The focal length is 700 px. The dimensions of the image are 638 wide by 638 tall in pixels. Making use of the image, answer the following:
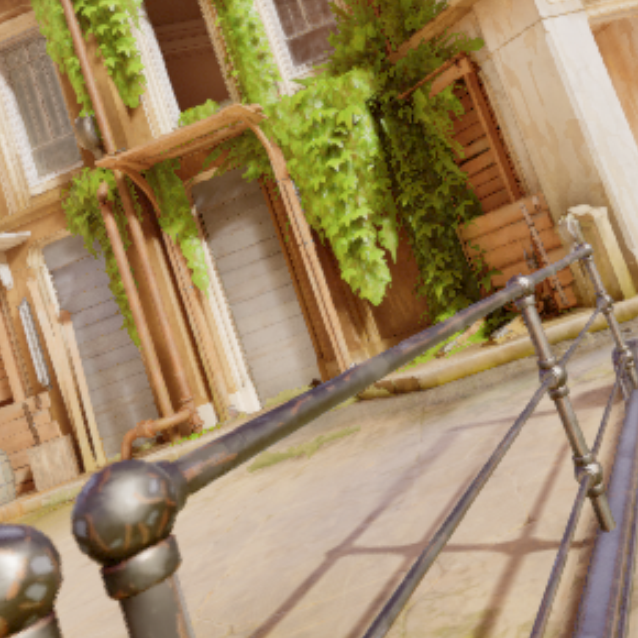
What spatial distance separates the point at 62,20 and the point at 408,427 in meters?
9.61

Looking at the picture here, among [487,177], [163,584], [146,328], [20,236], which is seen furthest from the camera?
[20,236]

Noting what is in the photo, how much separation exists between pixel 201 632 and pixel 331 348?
8066mm

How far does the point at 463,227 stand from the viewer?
10348mm

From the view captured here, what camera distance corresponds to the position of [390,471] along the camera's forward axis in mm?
5100

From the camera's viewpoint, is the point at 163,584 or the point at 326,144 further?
the point at 326,144

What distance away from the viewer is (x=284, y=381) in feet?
39.8

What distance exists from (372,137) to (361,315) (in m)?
2.85

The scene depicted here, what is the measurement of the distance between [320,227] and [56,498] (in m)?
5.32

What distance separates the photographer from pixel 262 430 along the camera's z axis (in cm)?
104

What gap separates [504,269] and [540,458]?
6.27 meters

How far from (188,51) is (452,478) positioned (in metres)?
13.8

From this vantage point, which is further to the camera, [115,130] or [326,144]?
[115,130]

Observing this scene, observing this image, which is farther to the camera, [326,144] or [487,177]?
[326,144]

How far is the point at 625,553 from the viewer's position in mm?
2394

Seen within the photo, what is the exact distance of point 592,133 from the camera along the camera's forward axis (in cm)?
802

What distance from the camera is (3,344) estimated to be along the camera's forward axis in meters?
13.5

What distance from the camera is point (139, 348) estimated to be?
12.8 metres

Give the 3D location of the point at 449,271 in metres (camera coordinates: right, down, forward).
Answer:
(2.00, -0.74, 10.45)

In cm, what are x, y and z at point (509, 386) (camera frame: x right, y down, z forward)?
(179, 60, 652)

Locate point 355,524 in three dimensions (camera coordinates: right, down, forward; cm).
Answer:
(24, 112, 421)

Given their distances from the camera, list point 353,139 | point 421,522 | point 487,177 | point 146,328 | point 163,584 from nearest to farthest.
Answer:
1. point 163,584
2. point 421,522
3. point 487,177
4. point 353,139
5. point 146,328

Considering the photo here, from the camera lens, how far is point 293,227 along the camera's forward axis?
37.0 ft
